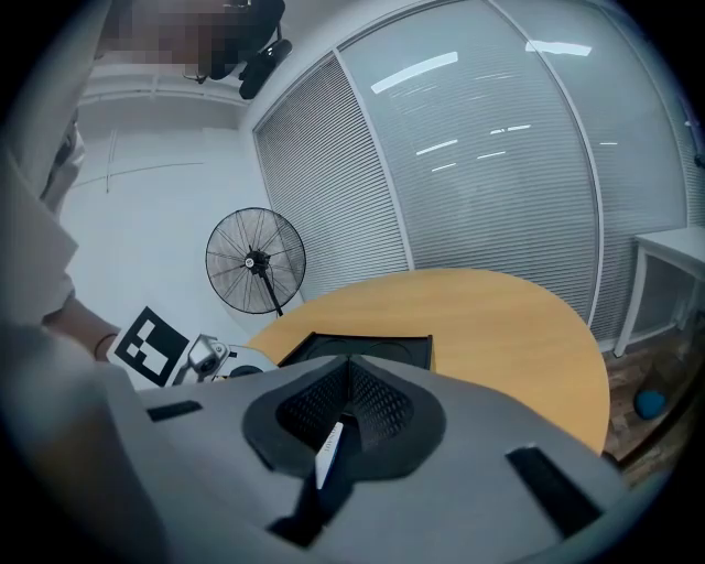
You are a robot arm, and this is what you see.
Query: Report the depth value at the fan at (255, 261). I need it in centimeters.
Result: It's about 97.3 centimeters away.
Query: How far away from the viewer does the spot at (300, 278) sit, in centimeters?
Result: The depth is 109.0 centimeters.
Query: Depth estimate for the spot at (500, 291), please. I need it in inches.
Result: Approximately 14.9 inches.
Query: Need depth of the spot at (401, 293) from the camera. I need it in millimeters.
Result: It's 586 millimeters away.
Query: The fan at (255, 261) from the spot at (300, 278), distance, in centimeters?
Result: ~31.5 centimeters
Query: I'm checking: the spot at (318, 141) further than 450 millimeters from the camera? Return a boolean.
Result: True
